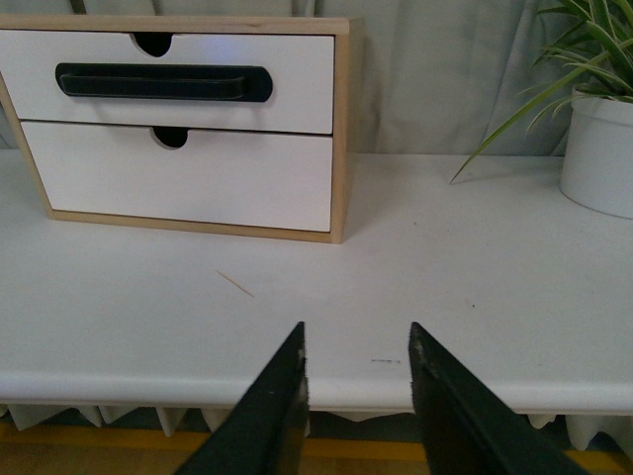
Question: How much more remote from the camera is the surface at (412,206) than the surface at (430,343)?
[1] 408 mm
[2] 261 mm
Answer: 1

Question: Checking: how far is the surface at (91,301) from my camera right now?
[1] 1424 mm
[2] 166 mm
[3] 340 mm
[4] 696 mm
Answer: 3

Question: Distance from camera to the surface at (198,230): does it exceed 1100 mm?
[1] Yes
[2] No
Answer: 2

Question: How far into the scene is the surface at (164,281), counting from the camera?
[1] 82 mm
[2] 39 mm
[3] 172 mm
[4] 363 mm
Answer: 4

